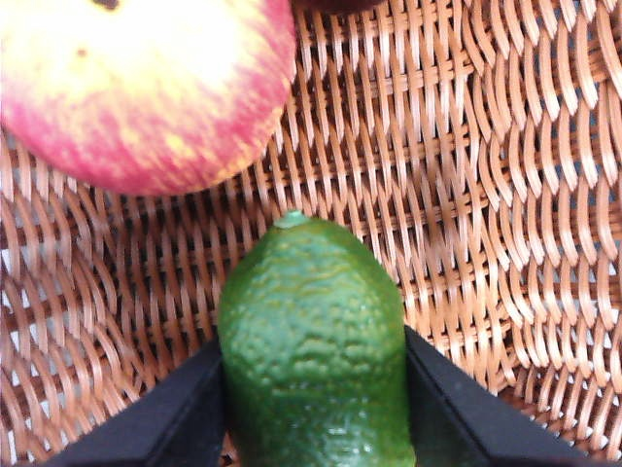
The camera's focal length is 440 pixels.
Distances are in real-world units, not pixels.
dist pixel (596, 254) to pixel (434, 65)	8.1 centimeters.
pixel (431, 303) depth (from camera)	16.4 centimeters.
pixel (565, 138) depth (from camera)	13.2 centimeters.
